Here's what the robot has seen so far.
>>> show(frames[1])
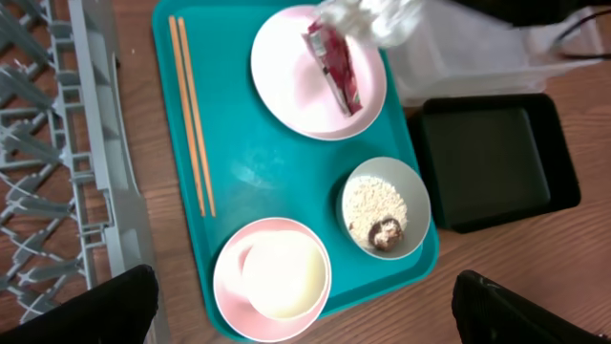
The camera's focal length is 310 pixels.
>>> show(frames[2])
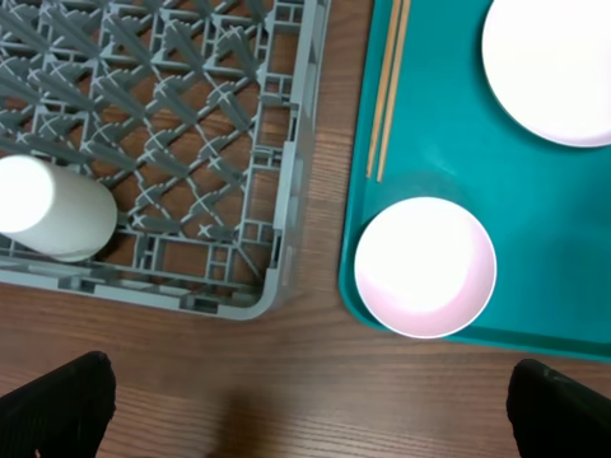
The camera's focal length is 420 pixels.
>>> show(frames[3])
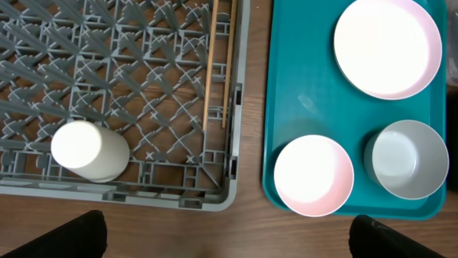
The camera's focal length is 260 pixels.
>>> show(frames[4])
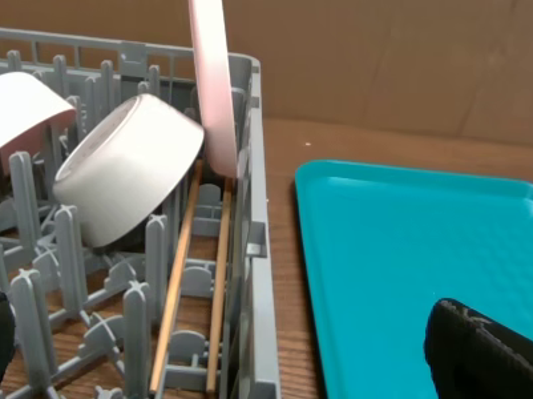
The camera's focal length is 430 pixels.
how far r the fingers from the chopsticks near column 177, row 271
~21.5 cm.

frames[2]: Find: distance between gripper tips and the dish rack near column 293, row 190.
~24.4 cm.

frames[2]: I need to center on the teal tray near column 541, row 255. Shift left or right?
Right.

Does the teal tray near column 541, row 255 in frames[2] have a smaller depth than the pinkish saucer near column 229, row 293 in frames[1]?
No.

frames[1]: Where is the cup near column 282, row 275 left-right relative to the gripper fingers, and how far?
Left: 2.6 cm.

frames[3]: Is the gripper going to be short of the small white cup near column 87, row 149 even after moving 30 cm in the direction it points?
No.

